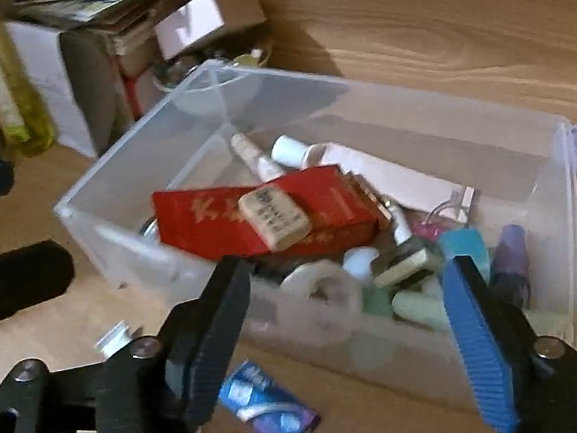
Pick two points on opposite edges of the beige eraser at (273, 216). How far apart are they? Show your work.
Real size ≈ 2.7 cm
Endpoints: (256, 231), (293, 200)
Size in pixels = sqrt((293 - 256)^2 + (231 - 200)^2) = 48 px
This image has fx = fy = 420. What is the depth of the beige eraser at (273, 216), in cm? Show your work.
Depth = focal length * real size / size in pixels = 420 * 2.7 / 48 = 23.6 cm
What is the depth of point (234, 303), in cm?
10.1
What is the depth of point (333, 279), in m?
0.20
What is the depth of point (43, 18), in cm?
29.2
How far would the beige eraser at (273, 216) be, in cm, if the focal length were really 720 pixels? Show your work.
Depth = focal length * real size / size in pixels = 720 * 2.7 / 48 = 40.5 cm
